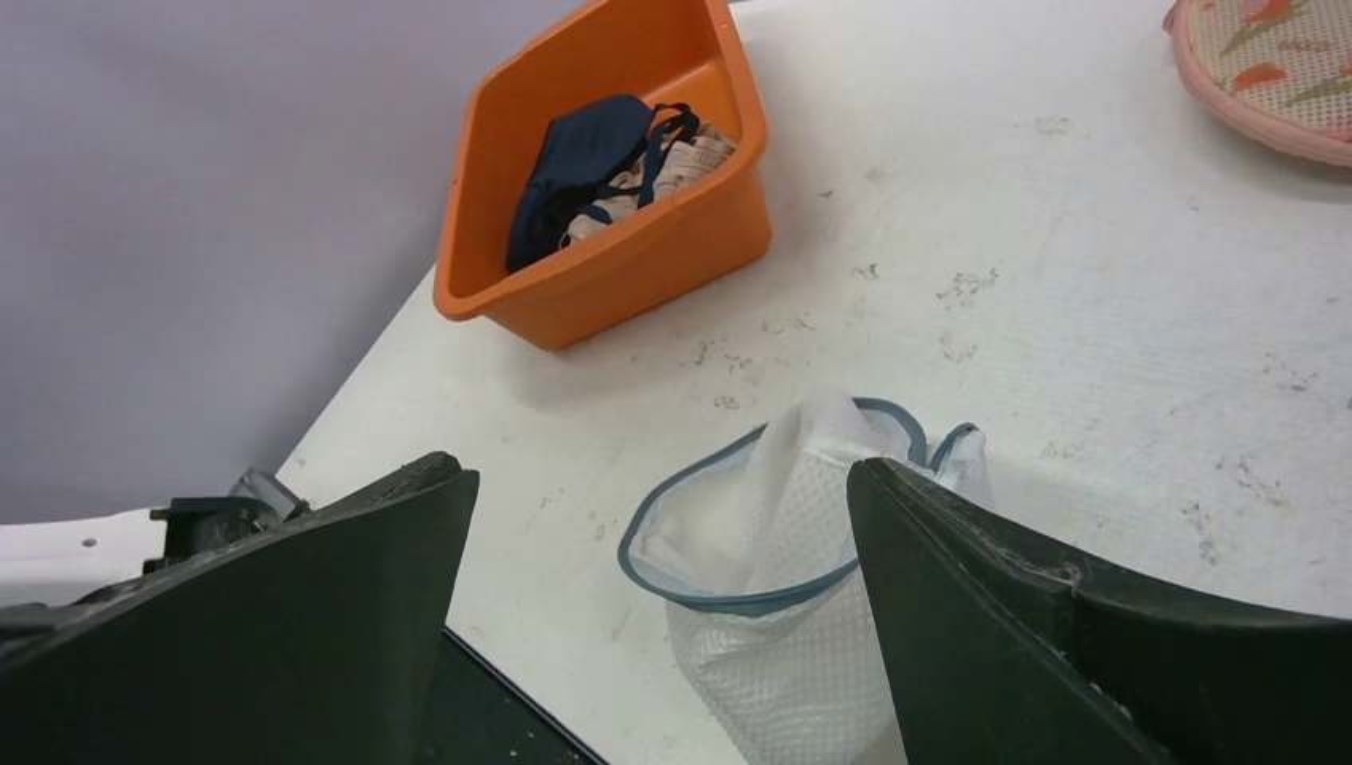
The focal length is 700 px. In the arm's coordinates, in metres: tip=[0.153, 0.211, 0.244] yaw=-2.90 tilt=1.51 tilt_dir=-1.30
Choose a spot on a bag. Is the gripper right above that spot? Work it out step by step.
Bag: at (809, 686)
Going straight down, the gripper lands at: (911, 691)
Offset right in the picture ≈ -0.021 m
Offset up in the picture ≈ -0.012 m
Picture right, in the arm's axes = (cos(yaw), sin(yaw)) = (cos(-2.90), sin(-2.90)) = (-0.971, -0.239)
Picture up, in the arm's axes = (-sin(yaw), cos(yaw)) = (0.239, -0.971)
Move = offset right · picture right + offset up · picture up = -0.021 · (-0.971, -0.239) + (-0.012) · (0.239, -0.971) = (0.018, 0.017) m
New position = tip + move = (0.153, 0.211) + (0.018, 0.017) = (0.171, 0.228) m
Distance to move = √(0.018² + 0.017²) = 0.025 m
Lined up (within 0.02 m)? 0.025 ≥ 0.02, so no
